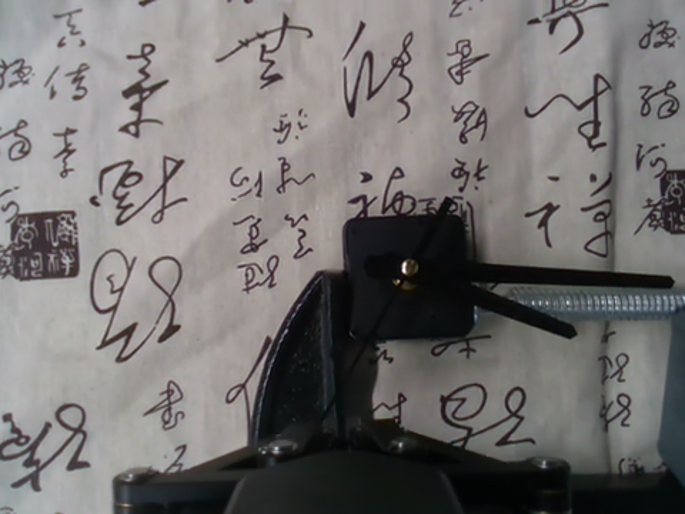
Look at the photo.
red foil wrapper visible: no
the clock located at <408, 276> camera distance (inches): 10.5
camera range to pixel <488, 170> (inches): 11.9
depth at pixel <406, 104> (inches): 12.0
